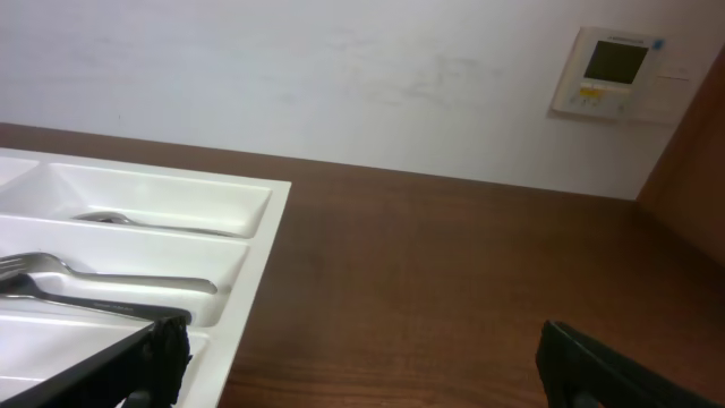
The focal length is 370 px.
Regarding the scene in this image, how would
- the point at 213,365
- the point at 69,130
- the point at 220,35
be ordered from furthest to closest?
1. the point at 69,130
2. the point at 220,35
3. the point at 213,365

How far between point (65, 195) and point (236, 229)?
0.195 metres

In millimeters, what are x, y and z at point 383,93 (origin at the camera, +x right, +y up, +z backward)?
(38, 172, -581)

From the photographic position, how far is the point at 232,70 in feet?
1.832

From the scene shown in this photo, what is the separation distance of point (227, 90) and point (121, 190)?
0.765 feet

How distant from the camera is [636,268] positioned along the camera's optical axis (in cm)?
48.4

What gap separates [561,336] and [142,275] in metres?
0.353

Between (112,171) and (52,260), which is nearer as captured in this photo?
(52,260)

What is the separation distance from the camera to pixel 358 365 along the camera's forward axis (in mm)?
304

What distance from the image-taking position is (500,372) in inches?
12.45

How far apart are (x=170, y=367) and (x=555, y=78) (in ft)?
2.123

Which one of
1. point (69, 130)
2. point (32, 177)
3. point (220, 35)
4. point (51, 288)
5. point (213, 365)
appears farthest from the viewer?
point (69, 130)

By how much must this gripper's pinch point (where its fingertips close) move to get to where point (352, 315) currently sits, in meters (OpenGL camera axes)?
(-0.006, -0.073, -0.257)

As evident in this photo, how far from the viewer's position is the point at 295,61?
1.819ft

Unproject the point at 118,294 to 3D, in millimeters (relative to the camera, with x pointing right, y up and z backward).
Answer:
(-213, -81, -323)

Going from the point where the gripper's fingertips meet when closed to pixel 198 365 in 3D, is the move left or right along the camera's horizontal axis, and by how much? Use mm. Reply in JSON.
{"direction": "left", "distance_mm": 98}

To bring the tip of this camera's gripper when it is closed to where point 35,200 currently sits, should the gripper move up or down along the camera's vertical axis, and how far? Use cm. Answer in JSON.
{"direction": "up", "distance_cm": 3.7}

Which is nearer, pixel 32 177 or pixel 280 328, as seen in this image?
pixel 280 328

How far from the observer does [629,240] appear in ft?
1.794

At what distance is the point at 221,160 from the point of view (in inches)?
23.53

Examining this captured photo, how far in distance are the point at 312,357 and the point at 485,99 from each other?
1.558ft

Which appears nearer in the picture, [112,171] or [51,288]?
[51,288]

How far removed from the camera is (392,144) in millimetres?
623

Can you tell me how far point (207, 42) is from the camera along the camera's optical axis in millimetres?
538

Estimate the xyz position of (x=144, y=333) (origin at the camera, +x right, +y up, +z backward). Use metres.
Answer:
(-0.047, -0.029, -0.079)

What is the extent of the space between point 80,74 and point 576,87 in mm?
769

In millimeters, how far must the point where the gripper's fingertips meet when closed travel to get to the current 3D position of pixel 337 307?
272
